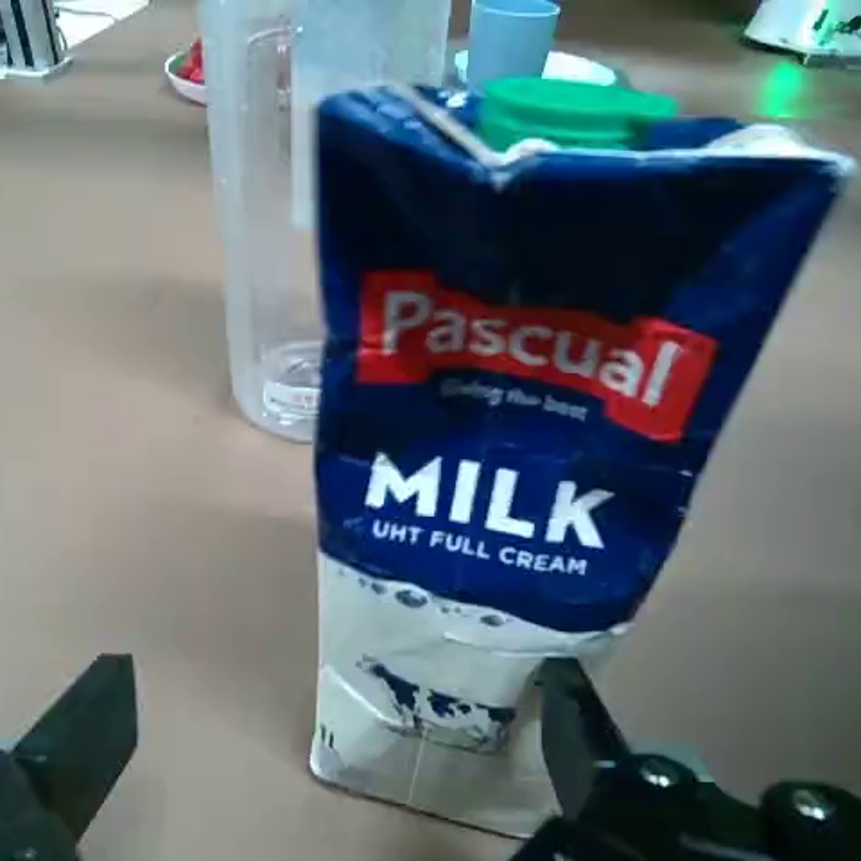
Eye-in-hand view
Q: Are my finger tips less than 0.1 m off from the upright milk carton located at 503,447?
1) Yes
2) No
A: 1
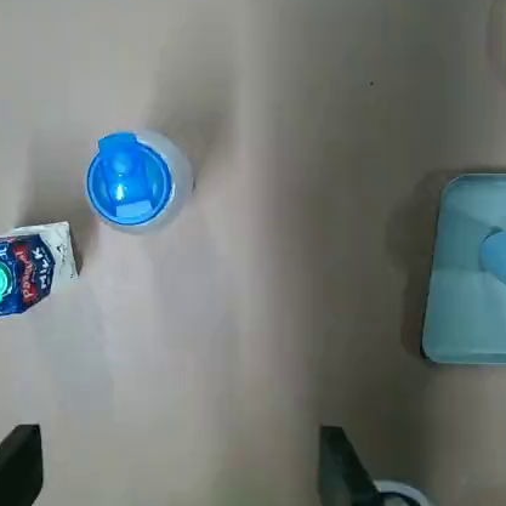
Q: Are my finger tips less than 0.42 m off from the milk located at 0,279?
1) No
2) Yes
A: 2
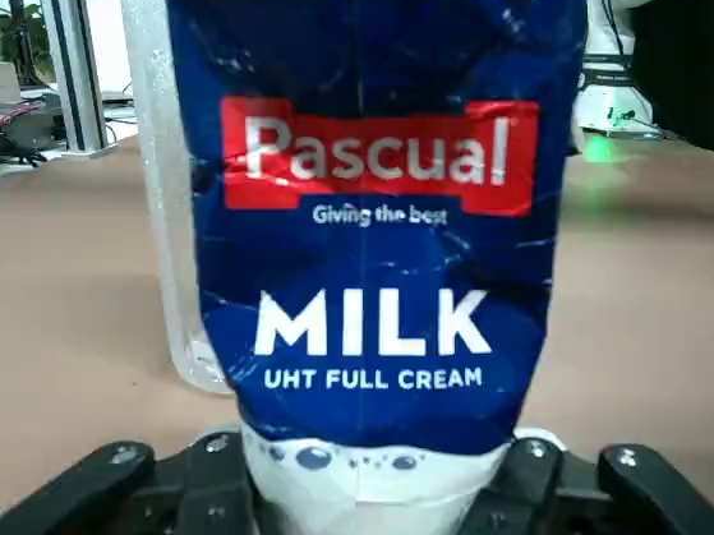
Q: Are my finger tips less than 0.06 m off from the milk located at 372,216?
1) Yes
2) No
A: 2
